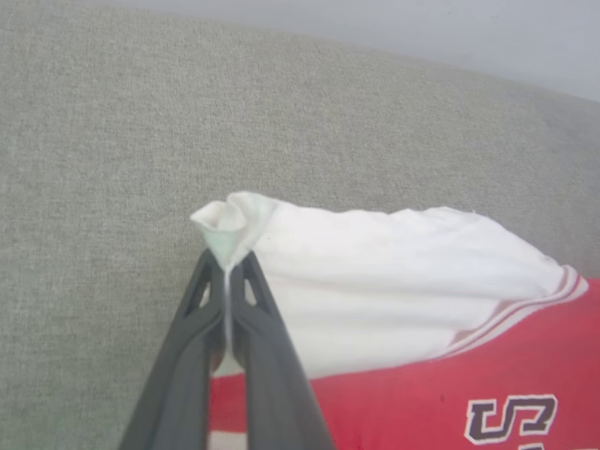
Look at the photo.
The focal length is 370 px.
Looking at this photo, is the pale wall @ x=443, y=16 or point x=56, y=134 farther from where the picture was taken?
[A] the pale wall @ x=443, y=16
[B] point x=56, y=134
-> A
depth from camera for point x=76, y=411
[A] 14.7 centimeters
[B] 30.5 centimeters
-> A
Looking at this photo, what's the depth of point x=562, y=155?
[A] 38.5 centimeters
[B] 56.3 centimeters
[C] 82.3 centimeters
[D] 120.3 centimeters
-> A
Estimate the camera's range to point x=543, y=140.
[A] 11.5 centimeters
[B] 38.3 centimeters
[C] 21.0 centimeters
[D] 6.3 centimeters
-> B
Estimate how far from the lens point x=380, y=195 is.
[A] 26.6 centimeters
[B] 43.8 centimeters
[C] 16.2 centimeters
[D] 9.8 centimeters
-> A
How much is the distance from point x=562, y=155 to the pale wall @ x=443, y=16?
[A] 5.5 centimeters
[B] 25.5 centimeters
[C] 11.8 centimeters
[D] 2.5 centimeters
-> B
